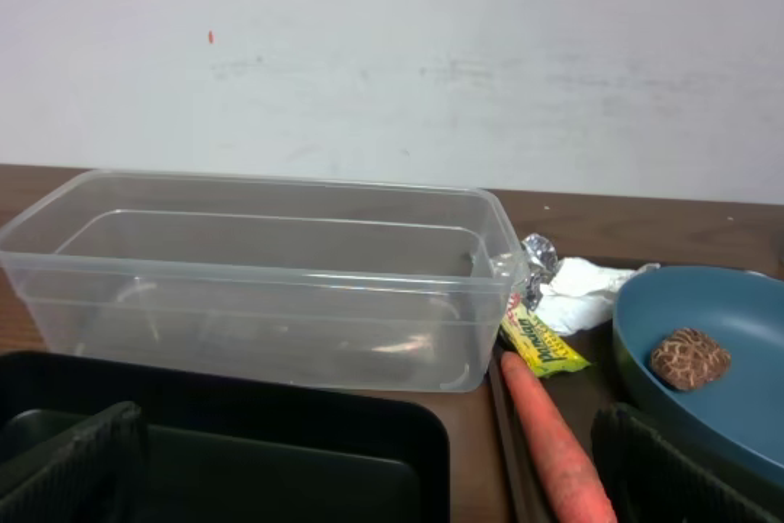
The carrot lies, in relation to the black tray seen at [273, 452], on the right side of it in the image.
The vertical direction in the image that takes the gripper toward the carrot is down.
